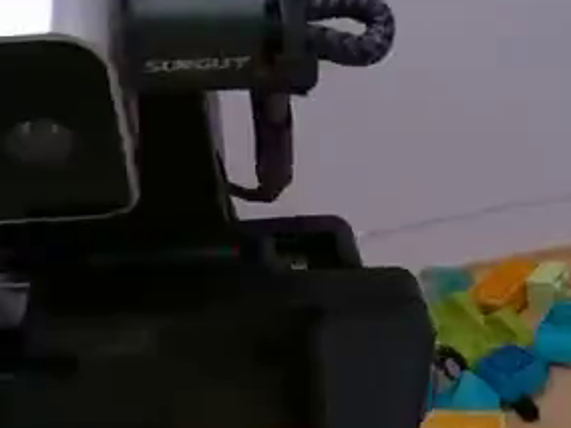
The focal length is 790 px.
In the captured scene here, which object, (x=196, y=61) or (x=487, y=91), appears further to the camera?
(x=487, y=91)

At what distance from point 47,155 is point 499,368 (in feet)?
1.541

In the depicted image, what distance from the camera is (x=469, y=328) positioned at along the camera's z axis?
583 millimetres

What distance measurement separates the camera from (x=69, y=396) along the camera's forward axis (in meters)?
0.146

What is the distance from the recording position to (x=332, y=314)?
0.135 m

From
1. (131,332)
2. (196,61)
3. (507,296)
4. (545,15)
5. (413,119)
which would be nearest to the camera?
(196,61)

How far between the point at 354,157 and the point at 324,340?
0.698 m

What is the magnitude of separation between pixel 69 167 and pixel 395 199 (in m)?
0.739

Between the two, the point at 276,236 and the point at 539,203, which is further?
the point at 539,203

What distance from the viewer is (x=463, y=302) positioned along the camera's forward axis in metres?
0.622

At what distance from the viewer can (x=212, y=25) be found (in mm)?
105

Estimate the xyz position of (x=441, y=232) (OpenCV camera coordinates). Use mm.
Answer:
(153, 20, 807)

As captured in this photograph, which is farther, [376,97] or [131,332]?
[376,97]

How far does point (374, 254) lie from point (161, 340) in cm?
67.1

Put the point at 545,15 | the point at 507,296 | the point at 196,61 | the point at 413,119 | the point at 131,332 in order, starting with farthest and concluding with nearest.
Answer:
1. the point at 413,119
2. the point at 545,15
3. the point at 507,296
4. the point at 131,332
5. the point at 196,61

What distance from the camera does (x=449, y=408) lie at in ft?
1.658

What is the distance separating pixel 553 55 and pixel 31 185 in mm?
720

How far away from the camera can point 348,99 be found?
800 mm

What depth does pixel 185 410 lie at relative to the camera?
0.499 ft

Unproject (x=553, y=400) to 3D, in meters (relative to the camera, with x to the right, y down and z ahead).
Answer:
(0.174, 0.123, 0.521)

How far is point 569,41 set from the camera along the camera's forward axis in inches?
29.77

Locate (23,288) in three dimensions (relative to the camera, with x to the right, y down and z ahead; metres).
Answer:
(-0.050, 0.014, 0.145)

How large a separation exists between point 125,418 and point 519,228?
2.192 ft
